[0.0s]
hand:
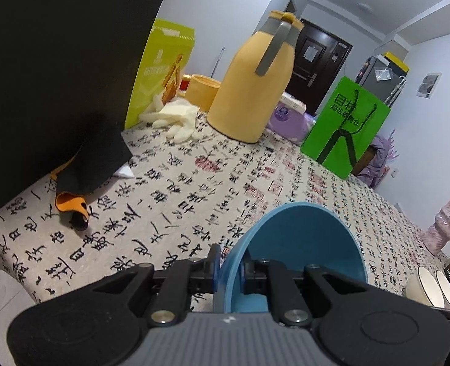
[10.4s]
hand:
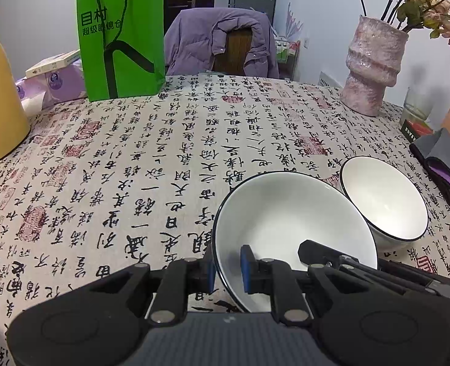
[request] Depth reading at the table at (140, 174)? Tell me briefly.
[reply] 0.28 m or so.
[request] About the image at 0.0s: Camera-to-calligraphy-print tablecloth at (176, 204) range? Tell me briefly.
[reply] 0.29 m or so.
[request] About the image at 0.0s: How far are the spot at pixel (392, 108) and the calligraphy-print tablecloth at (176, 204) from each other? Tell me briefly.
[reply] It comes to 3.32 m.
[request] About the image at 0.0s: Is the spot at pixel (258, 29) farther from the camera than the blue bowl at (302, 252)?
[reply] yes
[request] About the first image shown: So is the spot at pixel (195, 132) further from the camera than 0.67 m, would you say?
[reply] no
